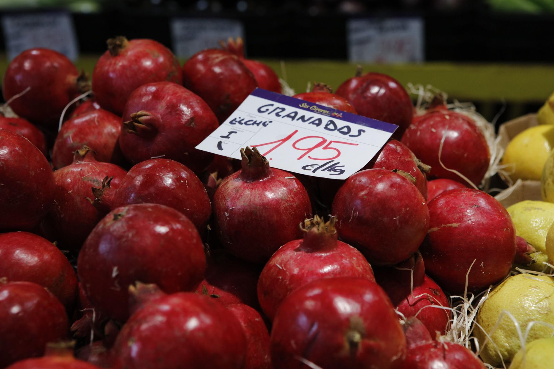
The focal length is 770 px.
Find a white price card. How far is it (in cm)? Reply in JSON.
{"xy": [299, 134], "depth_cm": 72.9}
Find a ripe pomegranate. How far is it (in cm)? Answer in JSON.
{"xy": [337, 327], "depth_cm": 51.2}
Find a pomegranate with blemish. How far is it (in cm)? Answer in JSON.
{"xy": [258, 208], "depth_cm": 64.2}
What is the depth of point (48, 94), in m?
0.837
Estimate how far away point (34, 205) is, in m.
0.650
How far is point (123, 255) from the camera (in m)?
0.541
